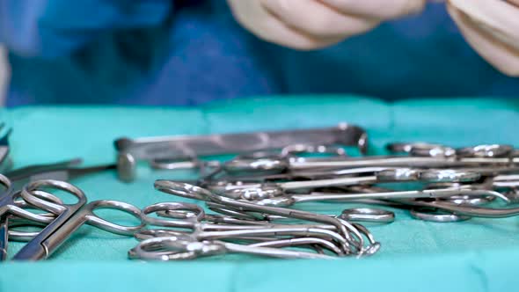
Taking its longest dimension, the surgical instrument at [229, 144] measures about 20 centimetres.
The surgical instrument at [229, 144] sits 69 centimetres from the camera.
